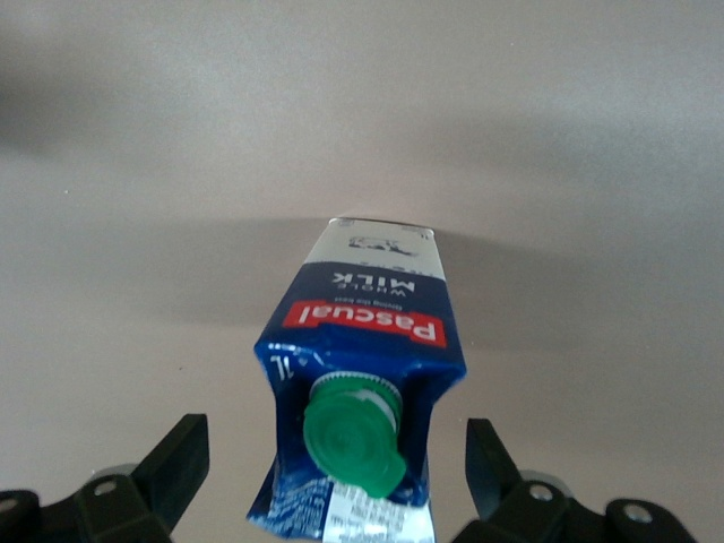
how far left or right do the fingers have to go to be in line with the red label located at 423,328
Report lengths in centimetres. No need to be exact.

right by 3 centimetres

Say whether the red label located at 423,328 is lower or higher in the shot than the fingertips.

higher

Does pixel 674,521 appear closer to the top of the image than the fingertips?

no

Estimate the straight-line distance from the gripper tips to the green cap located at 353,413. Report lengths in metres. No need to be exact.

0.04 metres

